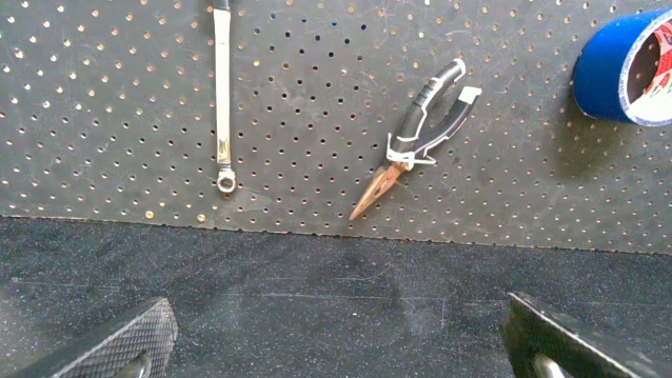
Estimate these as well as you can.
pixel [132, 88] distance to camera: 300 millimetres
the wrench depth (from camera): 306 millimetres
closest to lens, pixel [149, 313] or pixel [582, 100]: pixel [149, 313]
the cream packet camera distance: not found
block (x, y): no block in view
